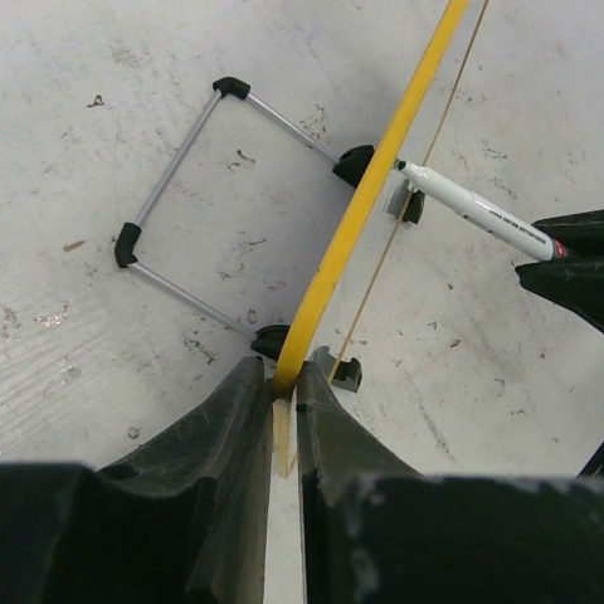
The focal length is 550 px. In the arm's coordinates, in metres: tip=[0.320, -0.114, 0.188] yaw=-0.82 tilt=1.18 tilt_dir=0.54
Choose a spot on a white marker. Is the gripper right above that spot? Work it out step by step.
White marker: pixel (476, 212)
Spot straight below the gripper: (145, 407)
Error right in the image ≈ 0.079 m
Error up in the image ≈ 0.066 m
Image right, in the arm's axes = (cos(yaw), sin(yaw)) = (cos(-0.82), sin(-0.82)) = (0.682, -0.731)
Image up, in the arm's axes = (-sin(yaw), cos(yaw)) = (0.731, 0.682)
Move = error right × image right + error up × image up = 0.079 × (0.682, -0.731) + 0.066 × (0.731, 0.682) = (0.102, -0.013) m
Target = tip + move = (0.320, -0.114) + (0.102, -0.013) = (0.422, -0.127) m
Length of the move = √(0.102² + (-0.013)²) = 0.103 m
Lined up (within 0.02 m)? 0.103 ≥ 0.02, so no
